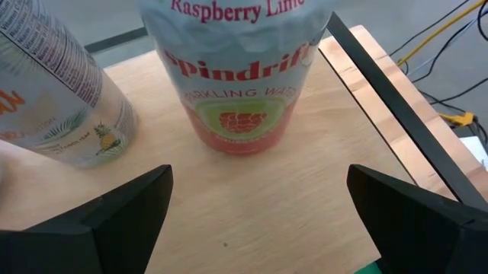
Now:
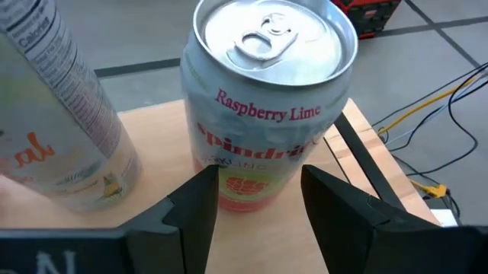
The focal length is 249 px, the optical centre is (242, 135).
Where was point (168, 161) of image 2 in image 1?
[164, 109]
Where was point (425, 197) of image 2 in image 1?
[451, 127]
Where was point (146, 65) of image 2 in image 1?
[143, 28]
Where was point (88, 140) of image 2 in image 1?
[60, 85]
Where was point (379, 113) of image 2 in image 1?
[395, 42]
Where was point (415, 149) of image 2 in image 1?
[436, 77]
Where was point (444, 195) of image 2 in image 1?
[470, 122]
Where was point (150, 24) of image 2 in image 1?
out of view
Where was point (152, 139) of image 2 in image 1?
[145, 89]
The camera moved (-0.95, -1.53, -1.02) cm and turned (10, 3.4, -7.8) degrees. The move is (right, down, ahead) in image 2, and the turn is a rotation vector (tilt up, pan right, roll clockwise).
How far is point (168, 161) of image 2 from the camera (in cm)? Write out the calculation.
Same point in image 1: (164, 109)
Lens distortion: small
With the camera's turn undone = (164, 109) rotated by (-10, -3.4, 7.8) degrees = (149, 141)
Disparity in y = 141 − 161 = -20 px
Pixels from centre = 141 − 135 = 6 px
Depth = (focal length × move down − pixels from centre × move ahead) / disparity = (249 × (-1.53) − 6 × (-1.02)) / (-20) = (-380.97 − (-6.12)) / (-20) = -374.85 / (-20) = 18.7 cm
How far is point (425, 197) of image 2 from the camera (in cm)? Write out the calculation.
Same point in image 1: (451, 127)
Lens distortion: small
With the camera's turn undone = (451, 127) rotated by (-10, -3.4, 7.8) degrees = (427, 197)
Disparity in x = 427 − 425 = 2 px, too small to triangulate
Estimated depth ≈ 124.6 cm
